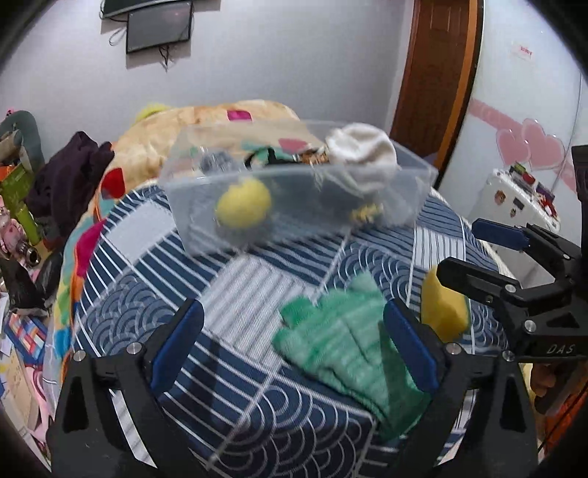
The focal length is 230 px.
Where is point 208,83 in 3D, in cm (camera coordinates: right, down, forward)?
(-55.0, -98.7, 112.2)

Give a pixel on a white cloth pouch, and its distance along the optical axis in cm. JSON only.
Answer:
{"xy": [362, 156], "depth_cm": 20.9}

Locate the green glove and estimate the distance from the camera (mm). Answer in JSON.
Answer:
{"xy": [346, 342], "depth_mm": 112}

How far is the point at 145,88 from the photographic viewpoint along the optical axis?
0.925 meters

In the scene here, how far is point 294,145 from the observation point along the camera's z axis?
0.309 m

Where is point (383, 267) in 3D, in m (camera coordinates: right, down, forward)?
(0.082, 0.027, 0.195)

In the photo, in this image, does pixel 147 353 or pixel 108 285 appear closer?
pixel 147 353

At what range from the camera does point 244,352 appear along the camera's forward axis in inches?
5.07

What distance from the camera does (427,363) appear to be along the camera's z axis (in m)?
0.061

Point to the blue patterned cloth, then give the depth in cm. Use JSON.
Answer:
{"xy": [154, 265], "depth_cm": 16.6}

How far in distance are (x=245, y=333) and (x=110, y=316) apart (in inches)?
4.39

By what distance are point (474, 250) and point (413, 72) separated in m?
2.217

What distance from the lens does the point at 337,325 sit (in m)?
0.121

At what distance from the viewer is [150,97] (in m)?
0.984

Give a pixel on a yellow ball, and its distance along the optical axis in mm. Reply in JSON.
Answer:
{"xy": [243, 207], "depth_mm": 162}

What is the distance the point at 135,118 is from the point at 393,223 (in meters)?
1.546

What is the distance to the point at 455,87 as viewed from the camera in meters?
1.193

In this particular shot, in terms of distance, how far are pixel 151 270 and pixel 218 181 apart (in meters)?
0.097

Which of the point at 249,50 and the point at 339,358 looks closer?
the point at 339,358

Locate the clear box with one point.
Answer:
(294, 195)

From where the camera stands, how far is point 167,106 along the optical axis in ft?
3.578

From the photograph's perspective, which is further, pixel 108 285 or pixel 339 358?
pixel 108 285
